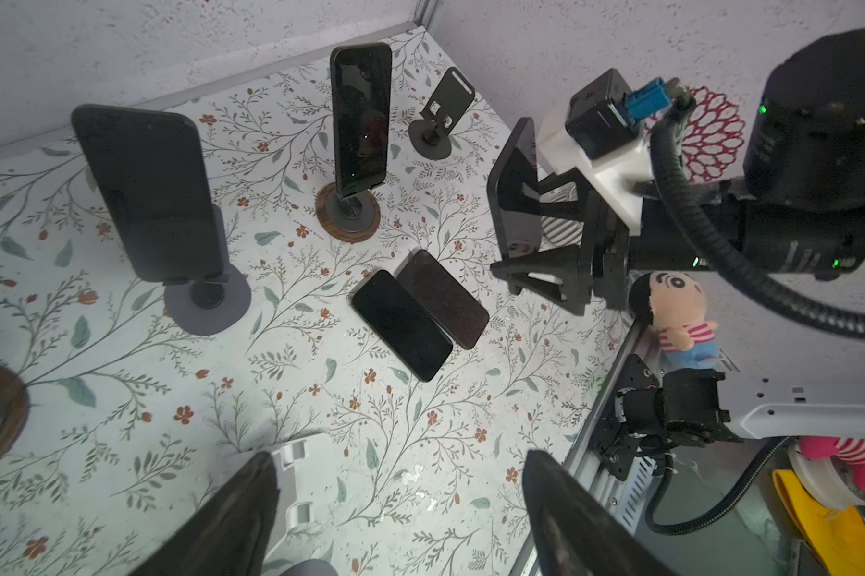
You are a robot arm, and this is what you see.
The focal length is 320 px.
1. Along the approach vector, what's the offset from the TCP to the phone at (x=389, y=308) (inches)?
12.4 inches
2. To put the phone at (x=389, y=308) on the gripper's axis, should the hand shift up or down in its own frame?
Down
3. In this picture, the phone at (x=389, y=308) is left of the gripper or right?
Left
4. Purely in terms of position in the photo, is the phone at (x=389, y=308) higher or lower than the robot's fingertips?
Higher
